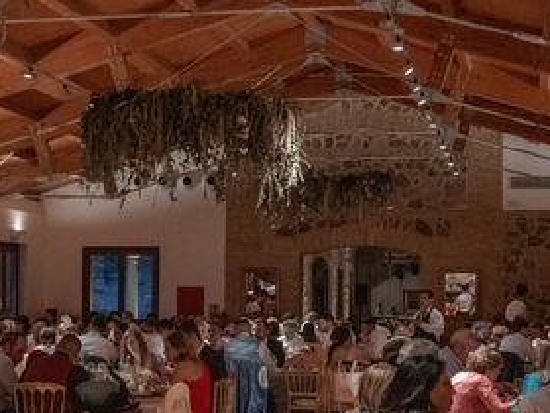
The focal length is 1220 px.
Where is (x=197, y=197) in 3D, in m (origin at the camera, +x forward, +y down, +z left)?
(19.81, -0.14, 1.26)

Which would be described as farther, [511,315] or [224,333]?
[511,315]

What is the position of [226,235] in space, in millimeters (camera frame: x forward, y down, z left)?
(19753, 462, 780)

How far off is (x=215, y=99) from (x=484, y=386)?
13.9 feet

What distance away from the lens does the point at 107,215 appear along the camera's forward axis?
66.7ft

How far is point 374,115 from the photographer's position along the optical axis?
62.0 ft

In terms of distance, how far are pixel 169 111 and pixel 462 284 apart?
34.0ft

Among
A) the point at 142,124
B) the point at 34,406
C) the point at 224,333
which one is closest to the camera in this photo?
the point at 34,406

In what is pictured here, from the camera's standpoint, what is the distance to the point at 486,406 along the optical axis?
6.03 meters

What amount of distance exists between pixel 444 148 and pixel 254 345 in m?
7.64

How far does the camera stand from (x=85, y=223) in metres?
20.5

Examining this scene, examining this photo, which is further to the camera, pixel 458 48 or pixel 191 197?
pixel 191 197

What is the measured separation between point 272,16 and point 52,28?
2.67 m

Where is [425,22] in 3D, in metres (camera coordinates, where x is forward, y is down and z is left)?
(12.60, -1.84, -1.50)

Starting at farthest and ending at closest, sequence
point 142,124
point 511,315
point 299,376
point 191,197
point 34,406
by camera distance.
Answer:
point 191,197 → point 511,315 → point 299,376 → point 142,124 → point 34,406

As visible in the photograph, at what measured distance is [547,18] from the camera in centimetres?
1017

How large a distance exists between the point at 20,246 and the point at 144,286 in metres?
2.16

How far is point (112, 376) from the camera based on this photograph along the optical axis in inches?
310

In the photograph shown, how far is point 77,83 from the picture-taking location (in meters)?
15.2

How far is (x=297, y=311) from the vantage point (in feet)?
65.1

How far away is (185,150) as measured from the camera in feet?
32.0

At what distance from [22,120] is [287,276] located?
19.3ft
